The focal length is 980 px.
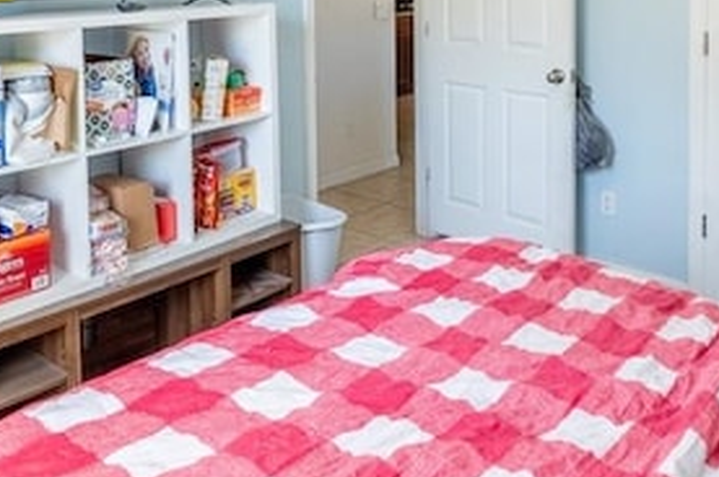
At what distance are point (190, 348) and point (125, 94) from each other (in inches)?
46.4

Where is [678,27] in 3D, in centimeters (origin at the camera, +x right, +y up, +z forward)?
(124, 82, 374)

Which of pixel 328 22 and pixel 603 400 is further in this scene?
pixel 328 22

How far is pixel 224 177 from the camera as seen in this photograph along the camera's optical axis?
322 cm

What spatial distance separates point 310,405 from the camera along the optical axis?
1623 millimetres

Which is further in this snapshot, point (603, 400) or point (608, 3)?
point (608, 3)

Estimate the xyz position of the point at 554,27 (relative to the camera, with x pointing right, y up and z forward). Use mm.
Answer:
(805, 875, 3987)

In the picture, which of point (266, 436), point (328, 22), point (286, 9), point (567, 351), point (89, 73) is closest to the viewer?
point (266, 436)

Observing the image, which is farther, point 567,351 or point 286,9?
point 286,9

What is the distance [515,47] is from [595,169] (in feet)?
2.05

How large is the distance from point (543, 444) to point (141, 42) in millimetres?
1940

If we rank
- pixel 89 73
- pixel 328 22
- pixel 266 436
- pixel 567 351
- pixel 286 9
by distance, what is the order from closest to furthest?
pixel 266 436, pixel 567 351, pixel 89 73, pixel 286 9, pixel 328 22

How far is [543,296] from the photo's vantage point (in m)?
2.09

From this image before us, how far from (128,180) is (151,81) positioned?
0.31 metres

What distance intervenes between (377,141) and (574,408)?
186 inches

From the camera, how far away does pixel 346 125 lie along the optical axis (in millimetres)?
5959

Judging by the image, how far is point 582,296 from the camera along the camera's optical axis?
210 cm

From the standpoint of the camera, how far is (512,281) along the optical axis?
217 cm

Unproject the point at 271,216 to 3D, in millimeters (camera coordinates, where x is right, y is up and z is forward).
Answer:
(-294, 77, 3290)

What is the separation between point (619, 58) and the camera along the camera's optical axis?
3963 millimetres

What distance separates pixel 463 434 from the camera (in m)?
1.53

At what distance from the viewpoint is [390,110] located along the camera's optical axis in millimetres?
6317

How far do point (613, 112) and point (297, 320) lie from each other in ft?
8.07
